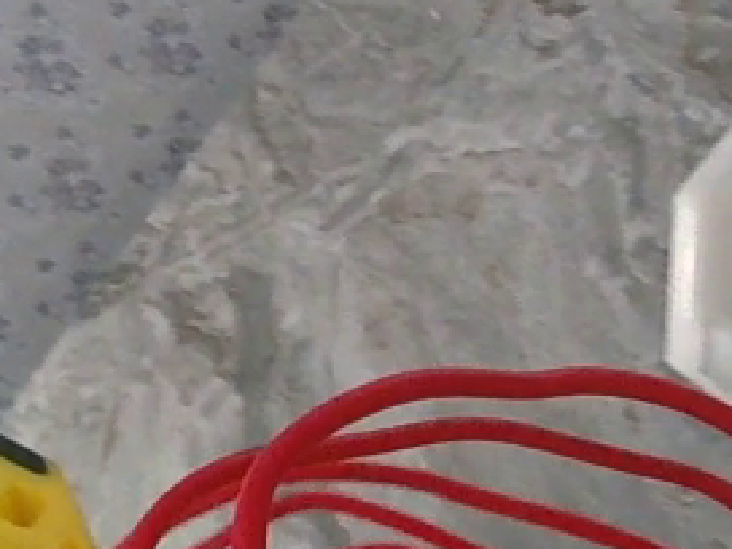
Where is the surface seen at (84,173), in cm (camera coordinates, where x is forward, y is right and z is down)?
(70.8, -19.5, -7.0)

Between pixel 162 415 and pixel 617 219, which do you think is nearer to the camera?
pixel 617 219

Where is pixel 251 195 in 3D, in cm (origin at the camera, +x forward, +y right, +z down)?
(61.5, -6.8, -4.7)

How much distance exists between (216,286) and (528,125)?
0.203 m

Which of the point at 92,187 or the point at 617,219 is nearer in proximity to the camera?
the point at 617,219

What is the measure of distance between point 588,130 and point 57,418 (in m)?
0.367

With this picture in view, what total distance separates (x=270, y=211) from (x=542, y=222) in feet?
0.602

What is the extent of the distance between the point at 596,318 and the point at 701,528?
0.093 m

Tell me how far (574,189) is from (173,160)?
1.179 ft

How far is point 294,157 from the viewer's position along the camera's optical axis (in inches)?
23.78

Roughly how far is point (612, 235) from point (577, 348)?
0.163ft

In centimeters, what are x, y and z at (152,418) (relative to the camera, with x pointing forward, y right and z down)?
(58.1, -12.0, 8.0)

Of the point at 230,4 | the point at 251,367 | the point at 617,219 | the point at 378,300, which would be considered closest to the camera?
the point at 617,219

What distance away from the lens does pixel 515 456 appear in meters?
0.422

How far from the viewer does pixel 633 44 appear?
47.9 cm

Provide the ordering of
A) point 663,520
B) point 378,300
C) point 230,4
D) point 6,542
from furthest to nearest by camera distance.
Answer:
1. point 230,4
2. point 378,300
3. point 663,520
4. point 6,542

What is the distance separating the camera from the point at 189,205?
65.5 centimetres

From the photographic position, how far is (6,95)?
0.657m

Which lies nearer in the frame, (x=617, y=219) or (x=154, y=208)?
(x=617, y=219)

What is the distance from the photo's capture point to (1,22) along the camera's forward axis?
0.636m

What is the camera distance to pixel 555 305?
1.450ft

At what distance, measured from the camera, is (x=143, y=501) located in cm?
55.1

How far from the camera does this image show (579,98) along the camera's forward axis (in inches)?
19.09
